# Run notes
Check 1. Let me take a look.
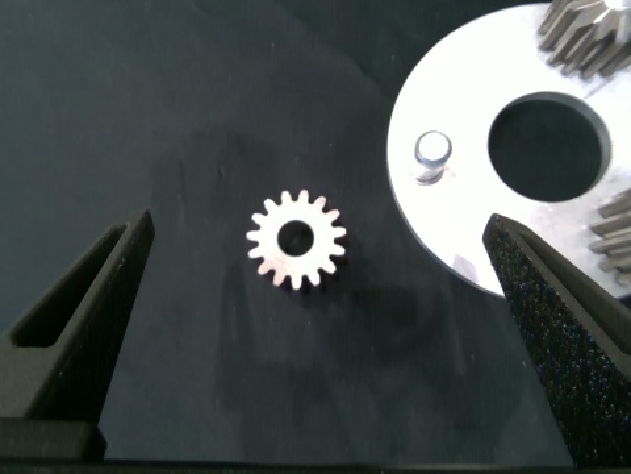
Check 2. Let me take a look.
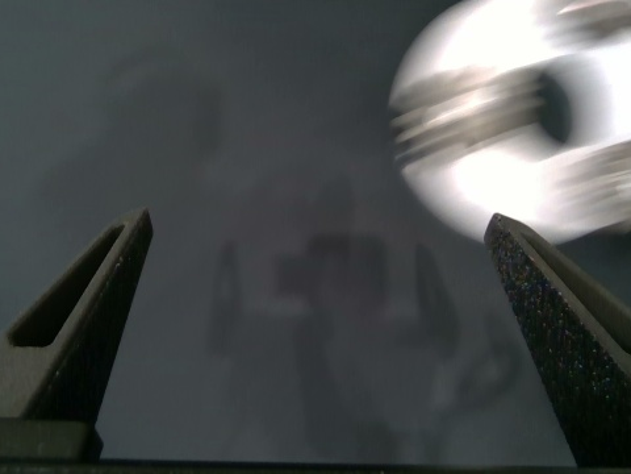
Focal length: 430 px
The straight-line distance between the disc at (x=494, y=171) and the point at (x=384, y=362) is 0.12 m.
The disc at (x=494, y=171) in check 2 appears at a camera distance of 0.23 m.
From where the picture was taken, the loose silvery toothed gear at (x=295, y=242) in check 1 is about 0.19 m away.
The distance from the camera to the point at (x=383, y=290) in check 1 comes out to 0.20 m.
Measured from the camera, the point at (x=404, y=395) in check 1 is 0.19 m away.
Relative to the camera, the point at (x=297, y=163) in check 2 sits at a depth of 0.24 m.
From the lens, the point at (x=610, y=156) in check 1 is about 0.19 m away.
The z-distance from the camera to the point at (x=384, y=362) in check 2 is 0.24 m.
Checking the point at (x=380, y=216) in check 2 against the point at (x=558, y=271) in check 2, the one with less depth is the point at (x=558, y=271) in check 2.
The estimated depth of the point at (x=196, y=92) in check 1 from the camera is 0.22 m.
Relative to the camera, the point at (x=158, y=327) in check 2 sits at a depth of 0.23 m.
